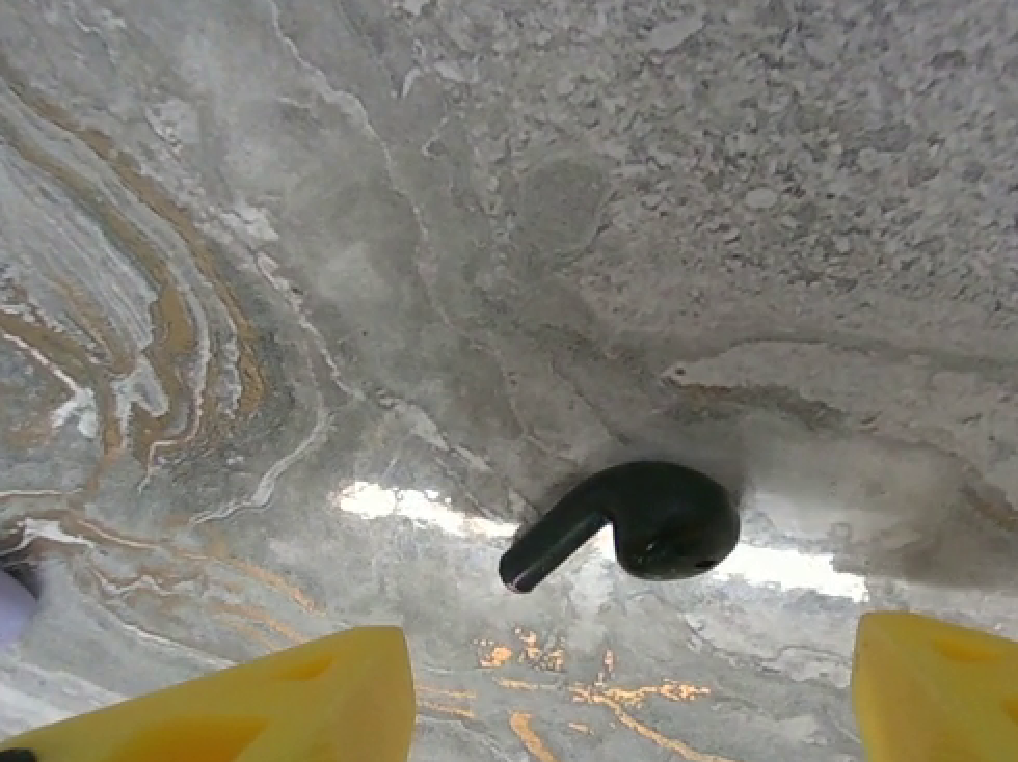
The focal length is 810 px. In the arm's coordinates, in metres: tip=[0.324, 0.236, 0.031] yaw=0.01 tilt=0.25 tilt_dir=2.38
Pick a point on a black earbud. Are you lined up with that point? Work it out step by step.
Black earbud: at (672, 515)
Where the gripper would land: (652, 575)
Error right in the picture ≈ 0.004 m
Error up in the picture ≈ 0.013 m
Picture right, in the arm's axes = (cos(yaw), sin(yaw)) = (cos(0.01), sin(0.01)) = (1.000, 0.010)
Picture up, in the arm's axes = (-sin(yaw), cos(yaw)) = (-0.010, 1.000)
Move = error right * picture right + error up * picture up = 0.004 * (1.000, 0.010) + 0.013 * (-0.010, 1.000) = (0.004, 0.013) m
Goal = tip + move = (0.324, 0.236) + (0.004, 0.013) = (0.328, 0.249) m
Length of the move = sqrt(0.004^2 + 0.013^2) = 0.014 m
Lined up (within 0.02 m)? 0.014 < 0.02, so yes
